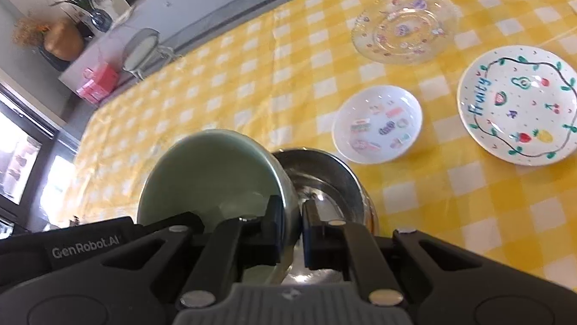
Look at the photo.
> With sorted(objs, key=lambda o: o.x), would the small white dish @ [377, 125] appear after or before a detection at the image's centre column?
after
> If the gripper is at the image centre, which way, right or left, must it move in the image to get away from the small white dish @ [377, 125]?
left
